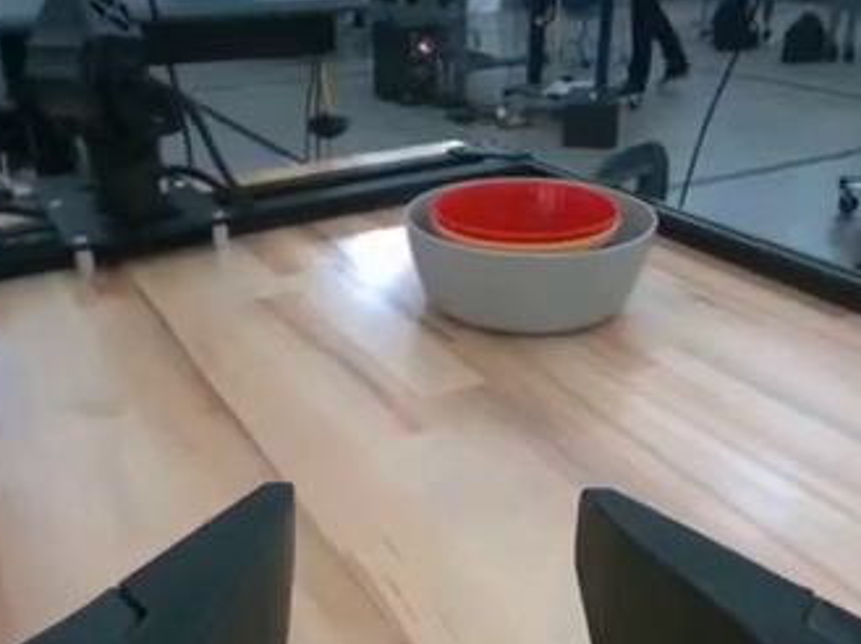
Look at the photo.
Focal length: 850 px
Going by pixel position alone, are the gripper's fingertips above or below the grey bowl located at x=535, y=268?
The gripper's fingertips appear below the grey bowl located at x=535, y=268 in the frame.
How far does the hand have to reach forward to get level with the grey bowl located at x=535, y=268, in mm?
About 385 mm.
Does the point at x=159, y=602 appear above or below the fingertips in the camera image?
In the camera image, the point at x=159, y=602 is below the fingertips.
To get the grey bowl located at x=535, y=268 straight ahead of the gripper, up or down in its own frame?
Move the gripper down.
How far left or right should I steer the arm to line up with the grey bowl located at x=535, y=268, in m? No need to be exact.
Estimate: 0.08 m right.
